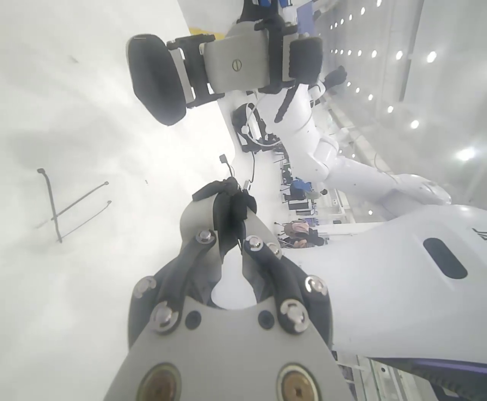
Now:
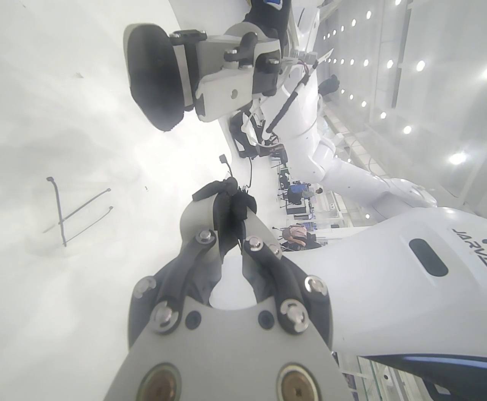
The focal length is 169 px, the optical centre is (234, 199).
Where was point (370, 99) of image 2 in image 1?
[377, 92]
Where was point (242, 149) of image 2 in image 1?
[245, 143]
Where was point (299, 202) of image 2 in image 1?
[301, 198]
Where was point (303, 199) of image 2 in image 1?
[306, 197]
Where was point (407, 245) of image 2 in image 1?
[421, 245]
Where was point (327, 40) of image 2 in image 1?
[333, 30]
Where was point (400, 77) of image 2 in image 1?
[410, 68]
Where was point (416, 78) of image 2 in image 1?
[426, 70]
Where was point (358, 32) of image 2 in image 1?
[366, 21]
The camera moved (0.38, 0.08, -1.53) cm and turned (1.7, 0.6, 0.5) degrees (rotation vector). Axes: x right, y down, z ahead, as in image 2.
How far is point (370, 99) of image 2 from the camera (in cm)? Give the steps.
Match in image 1: (377, 92)
Lens distortion: small
With the camera's turn undone = (377, 92) rotated by (-1.7, -0.6, -0.5) degrees = (371, 99)
Shift in x = 371 - 370 = 1 px, too small to triangulate
Estimated depth ≈ 514.1 cm
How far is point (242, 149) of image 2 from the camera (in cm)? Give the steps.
Match in image 1: (245, 143)
Lens distortion: small
With the camera's turn undone = (245, 143) rotated by (-1.7, -0.6, -0.5) degrees = (243, 148)
Shift in x = 243 - 242 = 1 px, too small to triangulate
Estimated depth ≈ 274.2 cm
